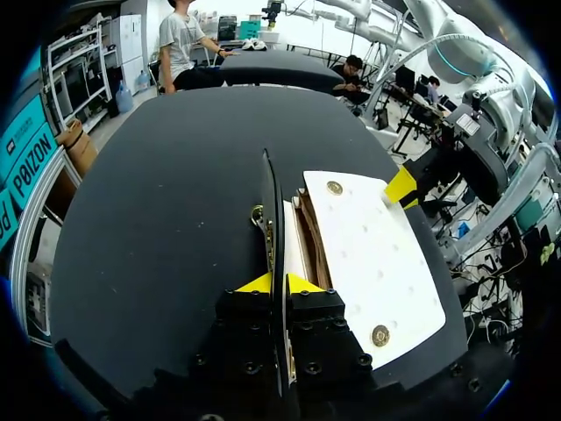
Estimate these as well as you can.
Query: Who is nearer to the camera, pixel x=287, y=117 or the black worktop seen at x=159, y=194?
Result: The black worktop seen at x=159, y=194.
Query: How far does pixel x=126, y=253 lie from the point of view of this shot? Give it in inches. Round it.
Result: Roughly 7 in.
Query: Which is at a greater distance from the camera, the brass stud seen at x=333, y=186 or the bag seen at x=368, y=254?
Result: The brass stud.
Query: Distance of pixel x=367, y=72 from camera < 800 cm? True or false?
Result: True.
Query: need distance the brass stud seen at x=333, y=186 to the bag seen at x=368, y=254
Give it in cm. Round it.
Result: Roughly 9 cm.
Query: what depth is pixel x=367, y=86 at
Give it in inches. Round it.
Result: Roughly 141 in.
